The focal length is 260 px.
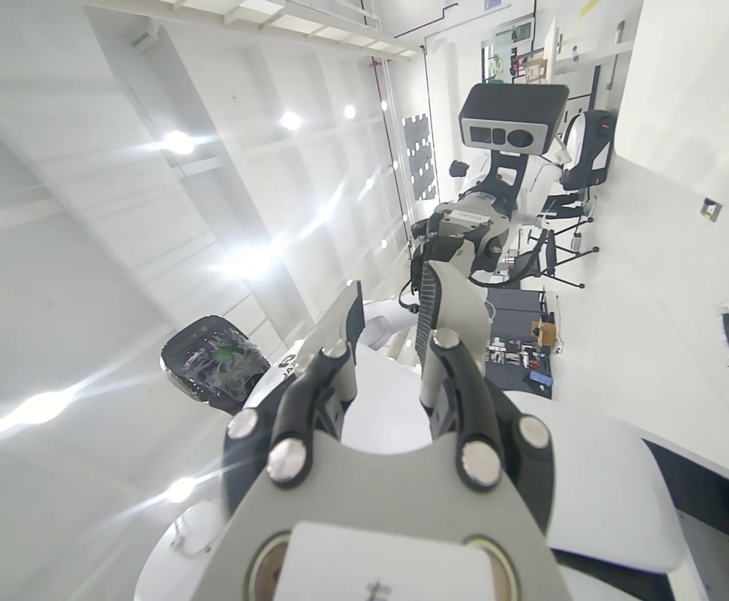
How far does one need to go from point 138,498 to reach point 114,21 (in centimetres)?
507.8

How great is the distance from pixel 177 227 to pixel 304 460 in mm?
3824

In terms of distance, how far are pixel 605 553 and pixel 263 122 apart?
5.151m

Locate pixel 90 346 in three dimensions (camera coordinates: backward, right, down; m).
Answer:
(-2.477, -2.891, 0.643)

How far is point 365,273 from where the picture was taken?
676.8 cm

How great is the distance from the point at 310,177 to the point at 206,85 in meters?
1.888

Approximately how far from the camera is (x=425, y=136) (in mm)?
7145

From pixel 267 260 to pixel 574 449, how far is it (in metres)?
4.331

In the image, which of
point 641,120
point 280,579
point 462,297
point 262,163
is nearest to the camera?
point 280,579

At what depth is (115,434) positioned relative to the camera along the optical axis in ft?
8.637

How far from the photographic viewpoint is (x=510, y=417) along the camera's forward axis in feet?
0.268

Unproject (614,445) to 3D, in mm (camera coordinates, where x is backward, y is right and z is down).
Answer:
(-343, 308, 222)

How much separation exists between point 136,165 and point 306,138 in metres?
2.815

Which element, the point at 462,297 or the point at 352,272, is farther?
the point at 352,272

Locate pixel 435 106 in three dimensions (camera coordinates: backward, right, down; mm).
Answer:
(-6599, 1292, -4548)

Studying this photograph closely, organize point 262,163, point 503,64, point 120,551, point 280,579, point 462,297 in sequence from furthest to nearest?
point 503,64
point 262,163
point 120,551
point 462,297
point 280,579

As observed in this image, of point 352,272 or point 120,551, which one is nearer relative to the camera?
point 120,551

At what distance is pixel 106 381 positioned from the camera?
8.398 ft

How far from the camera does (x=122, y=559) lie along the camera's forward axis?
254.5cm

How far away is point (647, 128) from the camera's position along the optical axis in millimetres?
453

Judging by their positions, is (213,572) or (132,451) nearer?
(213,572)

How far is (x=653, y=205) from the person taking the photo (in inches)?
68.25

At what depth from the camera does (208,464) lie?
132.92 inches
